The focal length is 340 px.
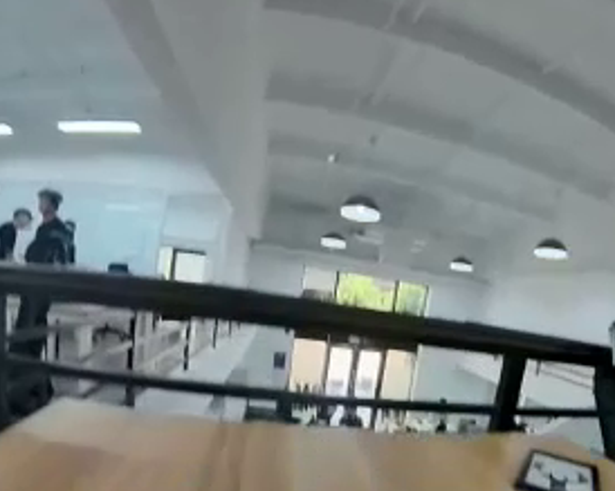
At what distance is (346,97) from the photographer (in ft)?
13.297

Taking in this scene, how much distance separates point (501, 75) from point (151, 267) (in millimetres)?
4950

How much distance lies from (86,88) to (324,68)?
2911mm

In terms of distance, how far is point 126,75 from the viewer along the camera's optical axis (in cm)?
376.7

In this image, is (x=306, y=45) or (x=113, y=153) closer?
(x=306, y=45)

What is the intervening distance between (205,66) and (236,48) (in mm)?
616

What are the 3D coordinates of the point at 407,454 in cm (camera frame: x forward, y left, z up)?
(50.8, -17.5, -36.9)

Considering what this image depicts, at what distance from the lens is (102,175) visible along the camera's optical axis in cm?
510.3

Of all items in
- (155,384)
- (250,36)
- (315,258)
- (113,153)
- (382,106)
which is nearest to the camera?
(155,384)

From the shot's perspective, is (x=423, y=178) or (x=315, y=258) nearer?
(x=423, y=178)

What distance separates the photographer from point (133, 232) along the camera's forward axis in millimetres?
4906

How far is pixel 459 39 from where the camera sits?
2.833 meters

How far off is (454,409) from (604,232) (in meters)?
5.332

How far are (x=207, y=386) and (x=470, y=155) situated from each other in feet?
15.513

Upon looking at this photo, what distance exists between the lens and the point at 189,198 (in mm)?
5186

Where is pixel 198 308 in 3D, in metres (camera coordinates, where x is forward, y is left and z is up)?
(0.727, 0.240, -0.131)

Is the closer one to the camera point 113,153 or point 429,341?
point 429,341

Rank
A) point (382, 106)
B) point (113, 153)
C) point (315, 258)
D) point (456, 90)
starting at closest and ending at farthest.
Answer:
point (456, 90)
point (382, 106)
point (113, 153)
point (315, 258)

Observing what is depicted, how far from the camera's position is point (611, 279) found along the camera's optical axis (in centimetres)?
393.5

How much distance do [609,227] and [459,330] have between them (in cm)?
530.8

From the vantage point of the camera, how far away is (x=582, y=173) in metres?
4.023

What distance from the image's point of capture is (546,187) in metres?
4.574

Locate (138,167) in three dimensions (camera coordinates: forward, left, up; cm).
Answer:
(507.3, 254.0, 124.9)
